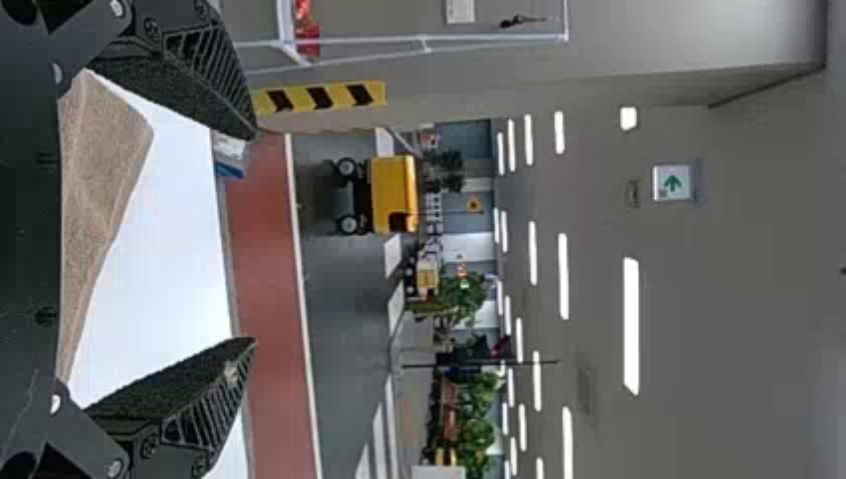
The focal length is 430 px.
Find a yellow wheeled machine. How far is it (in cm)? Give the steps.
Pixel: (384, 176)
Endpoints: (377, 158), (377, 232)
Apparent size = 232 − 158 = 74 px
Real size ≈ 69.5 cm
Distance = focal length × real size ÷ apparent size = 430 × 69.5 ÷ 74 = 403.9 cm
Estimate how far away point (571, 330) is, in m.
6.212
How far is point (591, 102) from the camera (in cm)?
241.0
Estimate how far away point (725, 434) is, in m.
2.684
